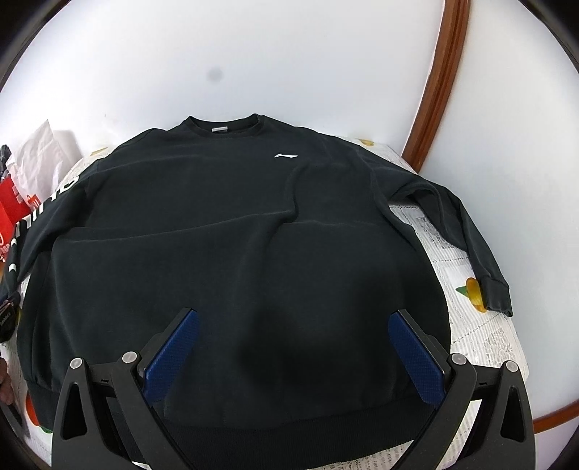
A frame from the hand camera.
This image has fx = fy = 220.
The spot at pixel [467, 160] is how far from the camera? It's roughly 404 mm from the lens.
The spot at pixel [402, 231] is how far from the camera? It's roughly 250 mm from the lens.
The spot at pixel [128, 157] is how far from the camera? It's roughly 323 mm from the lens.
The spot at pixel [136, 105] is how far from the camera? It's roughly 358 mm from the lens.
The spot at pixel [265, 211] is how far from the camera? It's roughly 278 mm from the lens.
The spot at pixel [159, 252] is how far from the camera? It's roughly 204 mm from the lens.
